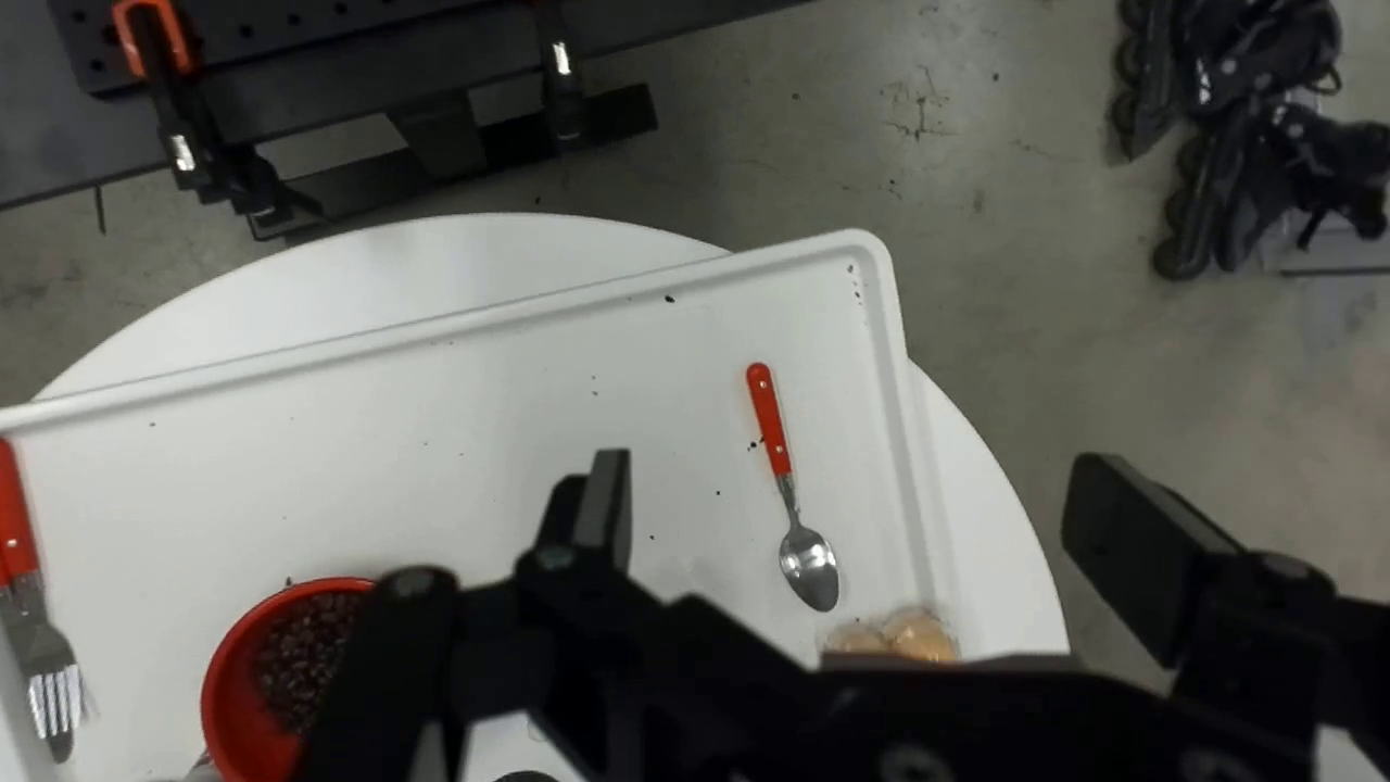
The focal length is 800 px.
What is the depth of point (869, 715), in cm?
7.9
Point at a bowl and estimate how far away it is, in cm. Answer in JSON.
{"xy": [253, 751], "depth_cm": 53.3}
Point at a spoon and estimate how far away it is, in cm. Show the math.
Location: (804, 552)
Edges: (753, 407), (824, 610)
Span in the image = √((824 − 753)² + (610 − 407)²) = 215 px
Actual span ≈ 16.6 cm
Depth = focal length × actual span ÷ span in the image = 800 × 16.6 ÷ 215 = 61.8 cm
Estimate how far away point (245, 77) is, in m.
0.461
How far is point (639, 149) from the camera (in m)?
1.430
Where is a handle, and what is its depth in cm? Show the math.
Location: (760, 376)
Edges: (755, 363), (781, 475)
Span in the image = √((781 − 755)² + (475 − 363)²) = 115 px
Actual span ≈ 8.8 cm
Depth = focal length × actual span ÷ span in the image = 800 × 8.8 ÷ 115 = 61.2 cm
